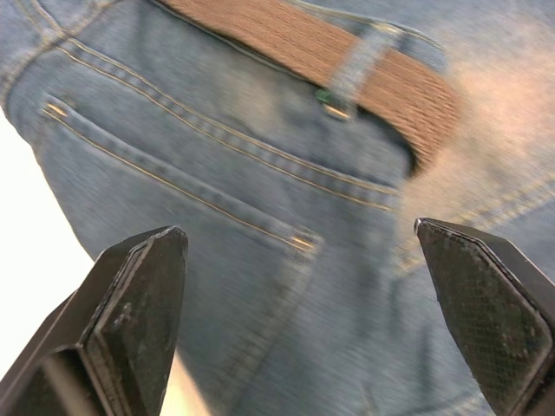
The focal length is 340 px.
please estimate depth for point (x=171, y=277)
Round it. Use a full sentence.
Point (x=171, y=277) is at a depth of 8 cm.
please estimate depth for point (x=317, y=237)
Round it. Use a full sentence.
Point (x=317, y=237) is at a depth of 13 cm.
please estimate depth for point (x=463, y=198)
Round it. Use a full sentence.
Point (x=463, y=198) is at a depth of 14 cm.
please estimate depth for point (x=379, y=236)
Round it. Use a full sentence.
Point (x=379, y=236) is at a depth of 13 cm.
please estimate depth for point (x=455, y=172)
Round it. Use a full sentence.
Point (x=455, y=172) is at a depth of 14 cm.
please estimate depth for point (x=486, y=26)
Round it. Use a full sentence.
Point (x=486, y=26) is at a depth of 16 cm.
